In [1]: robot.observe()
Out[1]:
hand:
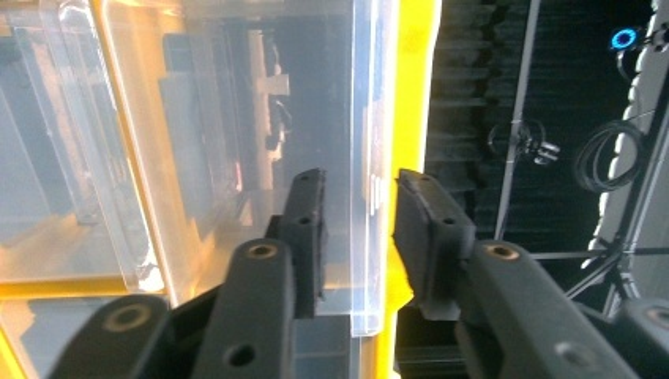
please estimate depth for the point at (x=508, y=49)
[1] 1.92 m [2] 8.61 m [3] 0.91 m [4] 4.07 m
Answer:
1
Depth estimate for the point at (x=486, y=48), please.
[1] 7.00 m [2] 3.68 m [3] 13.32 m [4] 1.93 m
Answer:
4
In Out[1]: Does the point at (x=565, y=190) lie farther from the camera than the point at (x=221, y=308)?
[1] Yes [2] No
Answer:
1
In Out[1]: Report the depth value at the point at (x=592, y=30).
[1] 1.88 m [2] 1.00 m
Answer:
1
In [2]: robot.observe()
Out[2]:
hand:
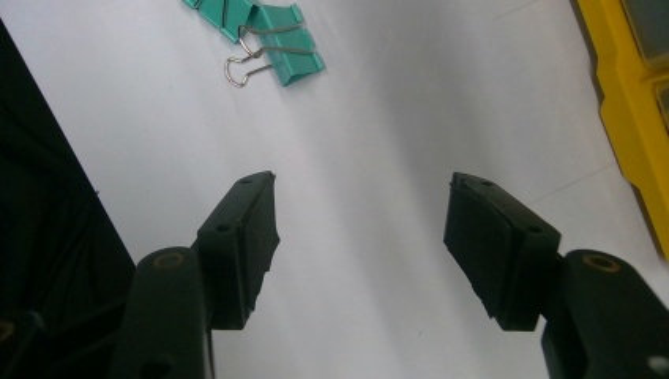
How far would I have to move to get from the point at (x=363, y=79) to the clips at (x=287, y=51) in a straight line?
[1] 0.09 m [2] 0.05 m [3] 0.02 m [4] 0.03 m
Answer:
2
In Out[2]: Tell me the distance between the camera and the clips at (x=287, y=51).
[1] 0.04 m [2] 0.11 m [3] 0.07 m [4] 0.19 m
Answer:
4
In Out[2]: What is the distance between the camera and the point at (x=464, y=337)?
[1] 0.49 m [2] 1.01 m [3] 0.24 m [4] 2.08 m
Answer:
3
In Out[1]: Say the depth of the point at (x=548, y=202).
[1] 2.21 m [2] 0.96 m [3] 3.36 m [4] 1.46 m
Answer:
1
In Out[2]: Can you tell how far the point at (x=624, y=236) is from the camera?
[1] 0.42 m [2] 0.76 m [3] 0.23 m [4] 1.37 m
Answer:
3
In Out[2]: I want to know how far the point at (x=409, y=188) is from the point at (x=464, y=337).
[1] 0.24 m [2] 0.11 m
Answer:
2
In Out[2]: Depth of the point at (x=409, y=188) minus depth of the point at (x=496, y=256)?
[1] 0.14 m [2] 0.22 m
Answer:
1
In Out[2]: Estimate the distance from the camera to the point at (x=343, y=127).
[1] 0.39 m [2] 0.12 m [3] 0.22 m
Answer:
3
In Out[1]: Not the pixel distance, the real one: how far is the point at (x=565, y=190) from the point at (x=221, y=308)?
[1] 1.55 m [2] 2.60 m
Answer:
2
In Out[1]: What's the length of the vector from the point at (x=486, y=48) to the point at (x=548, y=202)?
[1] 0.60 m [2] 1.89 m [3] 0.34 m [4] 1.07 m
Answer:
4
